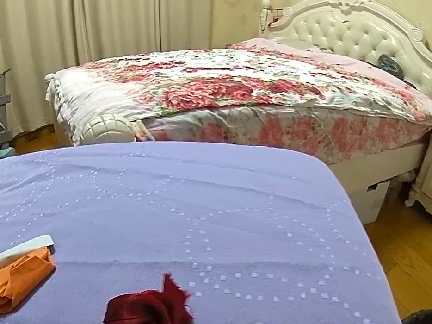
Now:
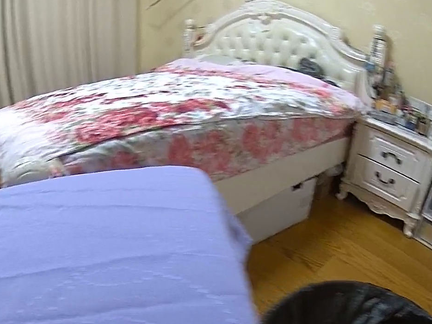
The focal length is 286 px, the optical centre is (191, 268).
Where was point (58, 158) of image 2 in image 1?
[142, 121]
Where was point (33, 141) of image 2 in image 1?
[114, 99]
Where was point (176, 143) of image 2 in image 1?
[269, 123]
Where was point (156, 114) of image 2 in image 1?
[250, 89]
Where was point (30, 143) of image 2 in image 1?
[110, 101]
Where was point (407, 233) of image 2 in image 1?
out of view
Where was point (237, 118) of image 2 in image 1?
[329, 108]
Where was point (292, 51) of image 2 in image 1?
[372, 46]
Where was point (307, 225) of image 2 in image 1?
[375, 228]
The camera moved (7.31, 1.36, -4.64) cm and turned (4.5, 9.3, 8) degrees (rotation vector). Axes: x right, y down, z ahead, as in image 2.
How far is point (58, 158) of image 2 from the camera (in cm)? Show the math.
In image 1: (142, 121)
Lens distortion: too large to triangulate
Depth ~ 49.4 cm
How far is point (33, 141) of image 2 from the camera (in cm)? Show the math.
In image 1: (114, 99)
Lens distortion: too large to triangulate
Depth ~ 50.1 cm
